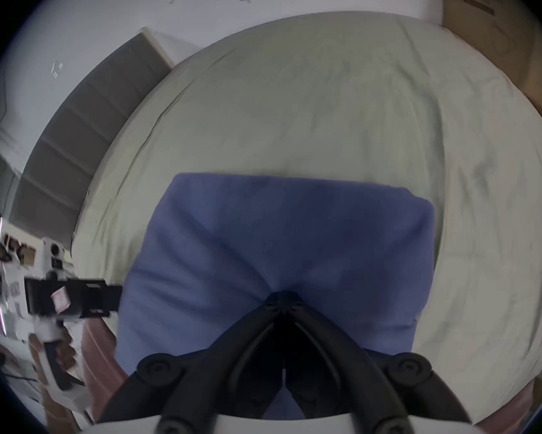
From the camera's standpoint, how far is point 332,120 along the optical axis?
14.2 centimetres

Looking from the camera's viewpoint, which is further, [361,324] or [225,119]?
[225,119]

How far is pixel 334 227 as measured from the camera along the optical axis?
112 mm

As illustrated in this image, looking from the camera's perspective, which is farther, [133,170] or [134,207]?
[133,170]

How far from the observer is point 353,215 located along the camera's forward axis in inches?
4.31

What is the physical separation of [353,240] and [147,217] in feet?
0.731

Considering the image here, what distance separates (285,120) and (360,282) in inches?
6.10

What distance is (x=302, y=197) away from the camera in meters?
0.127

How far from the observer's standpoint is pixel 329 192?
121mm

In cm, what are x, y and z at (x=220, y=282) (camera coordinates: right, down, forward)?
(-3.8, 4.9, 12.8)

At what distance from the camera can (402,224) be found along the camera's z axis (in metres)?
0.094

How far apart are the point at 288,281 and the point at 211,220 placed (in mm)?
81

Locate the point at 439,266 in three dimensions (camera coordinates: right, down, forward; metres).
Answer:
(0.104, 0.031, 0.077)

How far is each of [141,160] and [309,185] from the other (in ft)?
1.001

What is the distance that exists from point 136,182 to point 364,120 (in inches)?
12.75

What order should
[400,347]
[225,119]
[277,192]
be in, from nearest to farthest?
[400,347], [277,192], [225,119]

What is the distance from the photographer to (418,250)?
8.6 centimetres

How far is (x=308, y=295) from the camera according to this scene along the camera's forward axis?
0.341ft

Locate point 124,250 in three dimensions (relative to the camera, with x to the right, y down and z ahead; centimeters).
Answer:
(-20.7, 4.5, 19.9)

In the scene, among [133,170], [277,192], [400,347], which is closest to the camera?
[400,347]

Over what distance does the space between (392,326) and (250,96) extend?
271 mm

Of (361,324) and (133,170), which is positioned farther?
(133,170)

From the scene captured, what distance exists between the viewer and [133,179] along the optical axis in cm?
25.2
